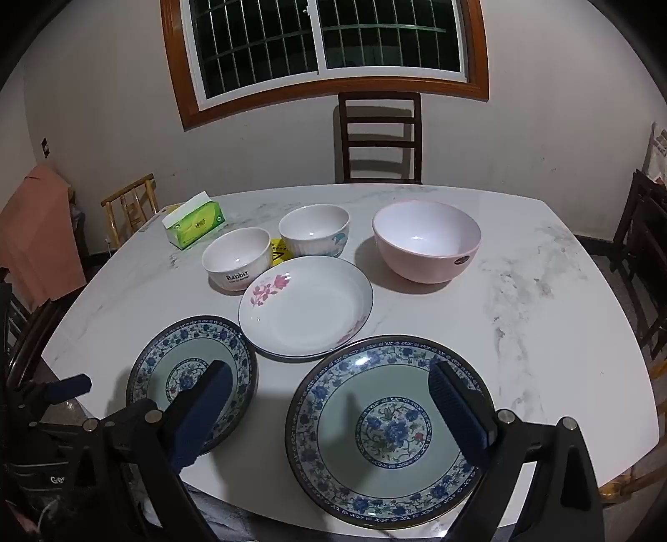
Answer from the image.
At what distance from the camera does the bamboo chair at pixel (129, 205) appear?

1182 millimeters.

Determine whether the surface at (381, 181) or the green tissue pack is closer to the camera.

The green tissue pack.

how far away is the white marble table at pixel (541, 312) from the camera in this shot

277 millimeters.

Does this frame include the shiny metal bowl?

No.

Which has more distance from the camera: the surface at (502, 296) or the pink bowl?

The pink bowl.

